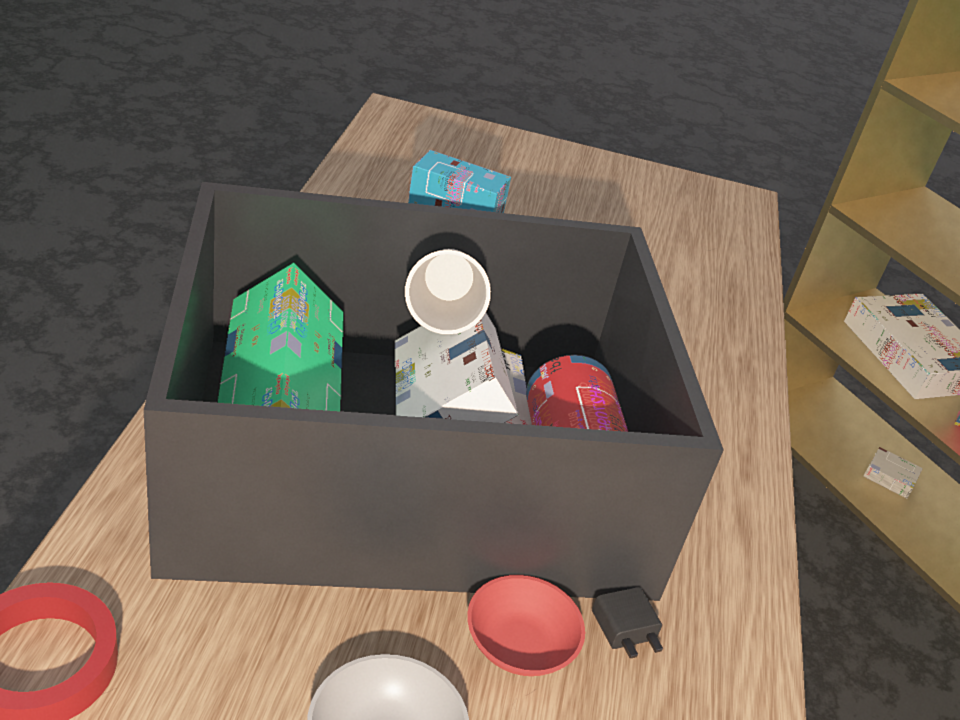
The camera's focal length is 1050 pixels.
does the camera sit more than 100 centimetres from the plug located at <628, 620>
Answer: No.
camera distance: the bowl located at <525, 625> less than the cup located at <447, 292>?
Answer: Yes.
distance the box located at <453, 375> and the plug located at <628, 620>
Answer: ~23.1 centimetres.
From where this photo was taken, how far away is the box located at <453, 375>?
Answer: ~79.8 centimetres.
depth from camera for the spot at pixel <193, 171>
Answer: ~253.4 centimetres.
